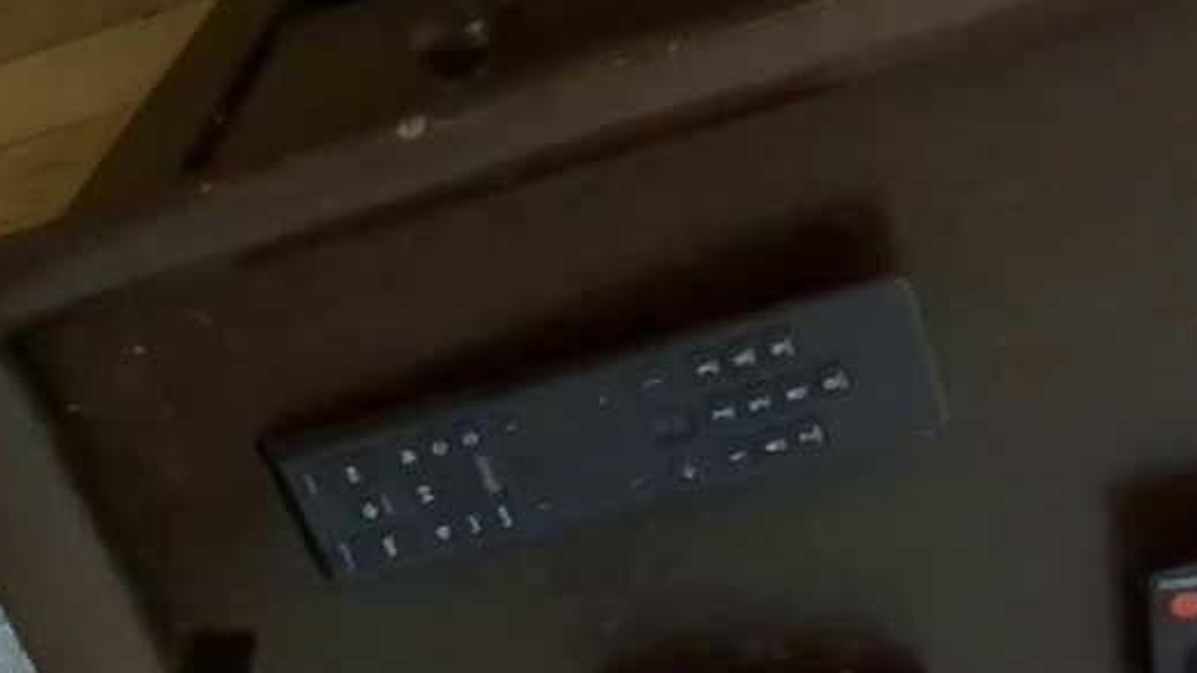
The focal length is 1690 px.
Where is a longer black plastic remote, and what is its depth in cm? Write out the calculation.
Position in the image: (773, 392)
Edges: (300, 520), (928, 352)
Size in the image = √((928 - 300)² + (520 - 352)²) = 650 px
Real size ≈ 17.1 cm
Depth = focal length · real size / size in the image = 1690 · 17.1 / 650 = 44.5 cm
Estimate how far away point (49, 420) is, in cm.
47.9
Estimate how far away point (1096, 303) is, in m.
0.43
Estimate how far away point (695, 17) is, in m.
0.40
